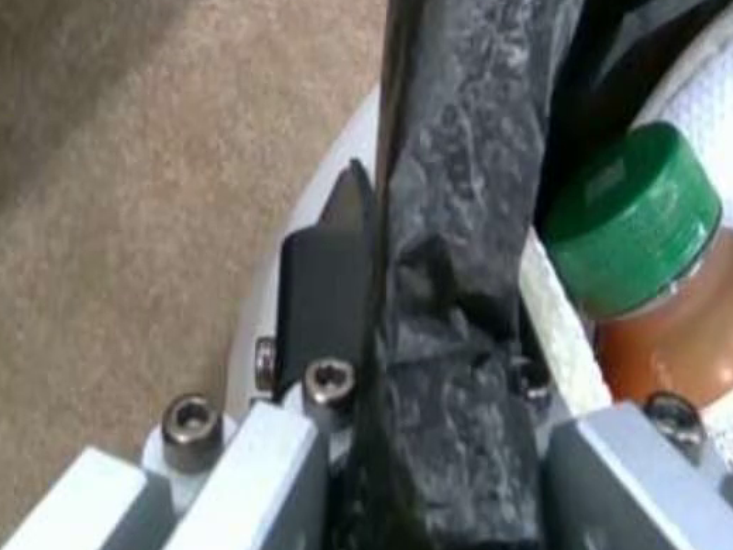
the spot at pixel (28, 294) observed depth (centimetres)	41.0
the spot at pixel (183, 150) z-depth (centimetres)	47.9
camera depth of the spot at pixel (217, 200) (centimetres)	47.7
